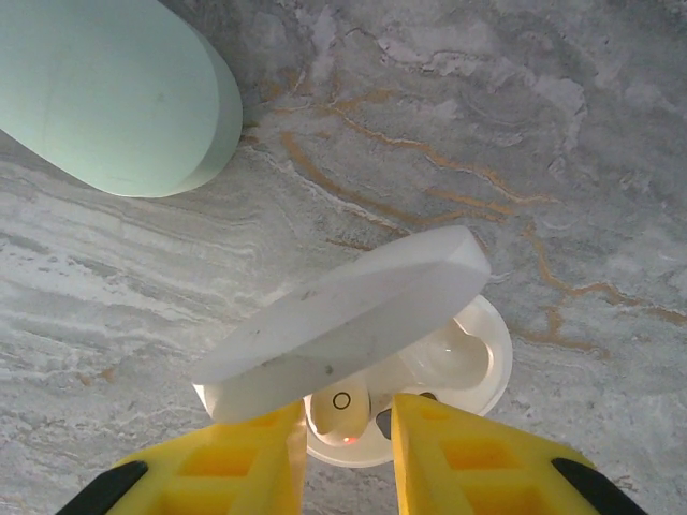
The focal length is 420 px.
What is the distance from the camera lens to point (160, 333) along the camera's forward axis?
12.0 cm

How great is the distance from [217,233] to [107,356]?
51 mm

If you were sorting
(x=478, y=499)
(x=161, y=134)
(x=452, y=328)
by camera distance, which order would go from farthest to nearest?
(x=452, y=328) > (x=161, y=134) > (x=478, y=499)

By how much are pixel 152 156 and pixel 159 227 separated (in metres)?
0.033

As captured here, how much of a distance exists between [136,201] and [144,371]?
50 millimetres

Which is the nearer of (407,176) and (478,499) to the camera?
(478,499)

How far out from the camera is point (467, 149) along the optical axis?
0.106 meters

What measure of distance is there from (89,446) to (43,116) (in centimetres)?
9.9

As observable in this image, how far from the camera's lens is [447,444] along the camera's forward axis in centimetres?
7.0

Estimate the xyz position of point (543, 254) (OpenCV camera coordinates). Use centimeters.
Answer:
(5.2, -0.1, 11.0)

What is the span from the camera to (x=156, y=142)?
85 millimetres

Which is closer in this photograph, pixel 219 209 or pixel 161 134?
pixel 161 134

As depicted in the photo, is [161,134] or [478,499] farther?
[161,134]

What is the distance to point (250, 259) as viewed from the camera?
0.114 m

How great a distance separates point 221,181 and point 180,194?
0.012 metres

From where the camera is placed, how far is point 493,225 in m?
0.109

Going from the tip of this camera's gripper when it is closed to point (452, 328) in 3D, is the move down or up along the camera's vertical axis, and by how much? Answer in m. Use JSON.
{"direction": "up", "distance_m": 0.018}

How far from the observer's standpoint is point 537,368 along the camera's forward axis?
0.379 feet

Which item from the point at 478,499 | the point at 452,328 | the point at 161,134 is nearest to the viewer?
the point at 478,499

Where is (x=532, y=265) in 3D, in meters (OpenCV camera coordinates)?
(0.050, 0.002, 0.110)

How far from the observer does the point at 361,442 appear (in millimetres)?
103

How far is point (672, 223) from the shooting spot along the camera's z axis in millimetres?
106

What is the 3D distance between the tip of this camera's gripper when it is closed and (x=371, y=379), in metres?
0.012

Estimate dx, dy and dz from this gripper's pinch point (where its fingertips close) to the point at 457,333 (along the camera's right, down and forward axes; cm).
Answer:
(2.7, -1.7, 1.1)

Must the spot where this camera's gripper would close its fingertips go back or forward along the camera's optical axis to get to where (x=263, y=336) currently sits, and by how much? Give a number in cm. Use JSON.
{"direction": "back", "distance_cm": 2.2}

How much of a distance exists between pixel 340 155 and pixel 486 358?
6.2 centimetres

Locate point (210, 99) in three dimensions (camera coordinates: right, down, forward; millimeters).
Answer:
(-27, -32, 84)
